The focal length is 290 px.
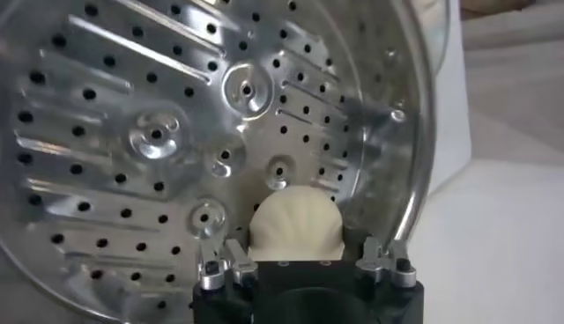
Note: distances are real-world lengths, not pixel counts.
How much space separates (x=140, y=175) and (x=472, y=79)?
1174 mm

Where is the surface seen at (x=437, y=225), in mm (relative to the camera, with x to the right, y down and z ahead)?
(293, 112, 552)

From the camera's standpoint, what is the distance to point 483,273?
448 millimetres

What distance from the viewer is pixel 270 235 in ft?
0.75

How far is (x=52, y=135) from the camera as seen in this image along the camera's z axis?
0.17 metres

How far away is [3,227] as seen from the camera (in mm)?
159

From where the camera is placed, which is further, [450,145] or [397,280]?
[450,145]

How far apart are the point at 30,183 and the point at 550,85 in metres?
1.18

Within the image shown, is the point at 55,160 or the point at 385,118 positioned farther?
the point at 385,118

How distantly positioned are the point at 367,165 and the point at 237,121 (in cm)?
13.8

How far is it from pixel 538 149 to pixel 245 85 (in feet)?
2.39

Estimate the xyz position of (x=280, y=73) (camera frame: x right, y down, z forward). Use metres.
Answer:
(-0.003, -0.075, 0.232)

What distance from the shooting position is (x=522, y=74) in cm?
93.2

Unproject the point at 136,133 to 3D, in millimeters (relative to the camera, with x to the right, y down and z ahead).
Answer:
(-98, -22, 190)

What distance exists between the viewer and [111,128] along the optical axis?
0.18 meters

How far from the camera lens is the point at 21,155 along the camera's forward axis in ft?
0.53

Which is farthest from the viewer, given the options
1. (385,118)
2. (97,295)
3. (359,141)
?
(359,141)

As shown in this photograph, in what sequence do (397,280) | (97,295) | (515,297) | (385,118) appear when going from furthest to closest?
(515,297)
(385,118)
(97,295)
(397,280)

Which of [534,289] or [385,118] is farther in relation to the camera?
[534,289]

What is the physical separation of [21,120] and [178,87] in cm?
8.7

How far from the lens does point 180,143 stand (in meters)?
0.21

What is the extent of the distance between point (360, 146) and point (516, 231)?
1.313 ft

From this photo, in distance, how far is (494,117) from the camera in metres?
0.80
